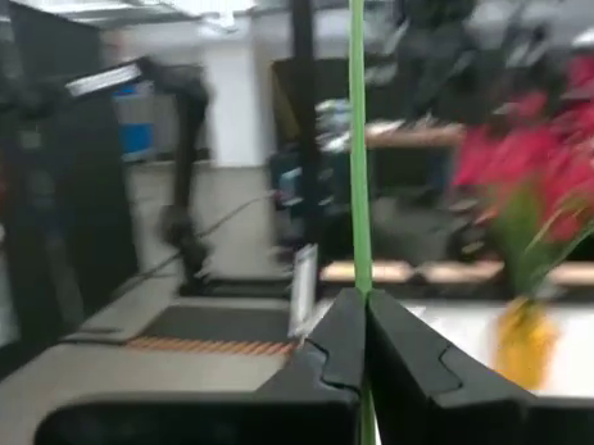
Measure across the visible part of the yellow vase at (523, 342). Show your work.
True size ≈ 6.7 cm
Opposite edges: (497, 335), (552, 351)
Size in pixels = √((552 - 497)² + (351 - 335)²) = 57 px
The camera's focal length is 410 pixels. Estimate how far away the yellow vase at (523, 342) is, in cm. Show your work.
Distance from the camera = focal length · true size / size in pixels = 410 · 6.7 / 57 = 48.2 cm
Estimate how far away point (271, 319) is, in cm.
242.7
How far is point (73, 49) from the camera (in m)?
2.402
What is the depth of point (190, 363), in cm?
204.8
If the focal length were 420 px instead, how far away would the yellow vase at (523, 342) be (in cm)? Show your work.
Distance from the camera = focal length · true size / size in pixels = 420 · 6.7 / 57 = 49.4 cm
